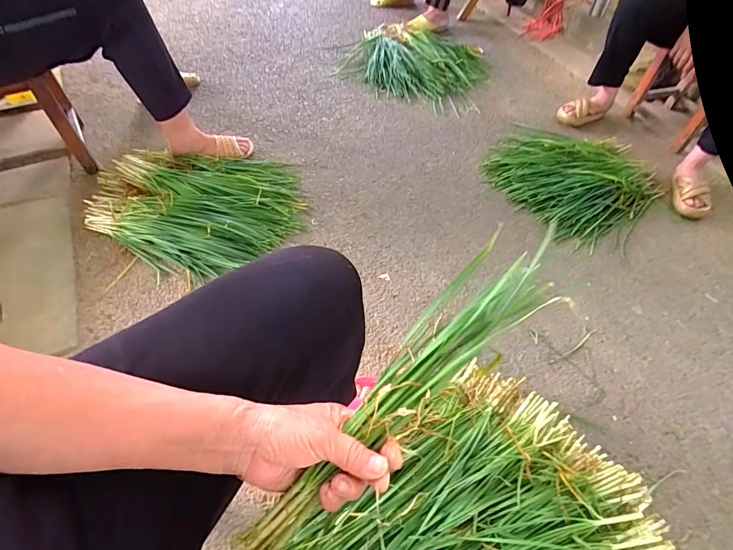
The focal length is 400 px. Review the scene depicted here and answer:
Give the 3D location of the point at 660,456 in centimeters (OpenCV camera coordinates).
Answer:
(60.3, 37.2, 83.2)

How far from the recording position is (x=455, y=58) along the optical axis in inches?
89.57

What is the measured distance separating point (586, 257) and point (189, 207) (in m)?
1.15

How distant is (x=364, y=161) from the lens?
5.336 feet

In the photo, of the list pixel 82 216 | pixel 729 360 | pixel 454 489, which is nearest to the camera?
pixel 454 489

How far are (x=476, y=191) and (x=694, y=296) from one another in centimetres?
68.6

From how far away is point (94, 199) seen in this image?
1111 millimetres

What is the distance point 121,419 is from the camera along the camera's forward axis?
0.932 ft

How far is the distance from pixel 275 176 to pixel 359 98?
1.20 metres

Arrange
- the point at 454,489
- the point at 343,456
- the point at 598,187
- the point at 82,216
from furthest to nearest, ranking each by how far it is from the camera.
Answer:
1. the point at 598,187
2. the point at 82,216
3. the point at 454,489
4. the point at 343,456

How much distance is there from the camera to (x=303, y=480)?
32.6 centimetres

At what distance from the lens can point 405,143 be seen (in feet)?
5.75

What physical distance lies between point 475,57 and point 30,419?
2.60 meters

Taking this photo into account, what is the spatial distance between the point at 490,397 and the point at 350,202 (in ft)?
2.68

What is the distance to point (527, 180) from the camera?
4.537 ft

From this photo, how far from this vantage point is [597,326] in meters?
1.02

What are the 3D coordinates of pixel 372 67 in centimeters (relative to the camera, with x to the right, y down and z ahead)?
(4.0, -132.3, 258.1)

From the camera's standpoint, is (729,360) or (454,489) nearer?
(454,489)

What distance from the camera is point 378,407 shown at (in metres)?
0.34

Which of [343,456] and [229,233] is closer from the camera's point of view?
[343,456]

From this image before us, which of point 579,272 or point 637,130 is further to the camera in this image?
point 637,130

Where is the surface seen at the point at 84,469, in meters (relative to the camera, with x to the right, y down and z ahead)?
(-0.201, 0.138, 0.288)

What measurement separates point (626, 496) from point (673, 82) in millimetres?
1823
